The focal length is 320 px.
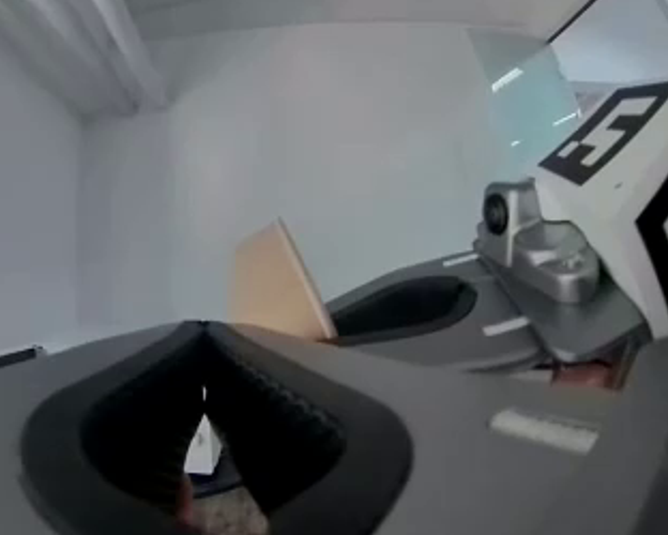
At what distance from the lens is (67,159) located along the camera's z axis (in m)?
1.152

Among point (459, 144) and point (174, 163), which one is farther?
point (459, 144)

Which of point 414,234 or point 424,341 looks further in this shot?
point 414,234

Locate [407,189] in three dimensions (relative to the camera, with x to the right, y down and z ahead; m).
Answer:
(0.379, -0.373, 1.675)

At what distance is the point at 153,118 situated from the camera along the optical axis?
4.411ft

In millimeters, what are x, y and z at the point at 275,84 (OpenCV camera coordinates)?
(-252, -930, 1484)

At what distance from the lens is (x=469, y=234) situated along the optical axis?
5.813 feet

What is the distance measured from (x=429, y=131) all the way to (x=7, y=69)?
199.4 cm

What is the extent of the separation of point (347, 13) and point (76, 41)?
4.913 ft

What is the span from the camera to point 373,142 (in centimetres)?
162.1

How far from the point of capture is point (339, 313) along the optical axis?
0.190 metres

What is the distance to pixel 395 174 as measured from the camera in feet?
5.430

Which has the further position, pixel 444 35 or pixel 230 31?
pixel 444 35

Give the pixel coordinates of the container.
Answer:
(279, 281)

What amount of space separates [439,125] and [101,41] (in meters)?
1.718

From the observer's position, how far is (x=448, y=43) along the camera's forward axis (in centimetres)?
172.0

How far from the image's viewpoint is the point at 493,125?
5.898ft

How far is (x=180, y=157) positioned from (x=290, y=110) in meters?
0.614
